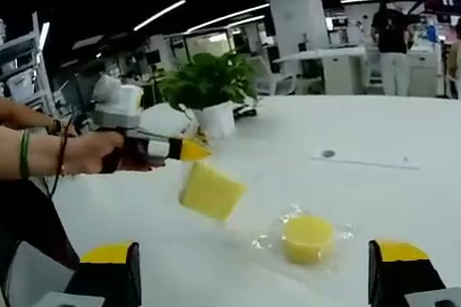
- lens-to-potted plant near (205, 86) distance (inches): 29
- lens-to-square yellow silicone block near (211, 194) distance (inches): 14
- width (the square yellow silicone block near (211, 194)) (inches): 3
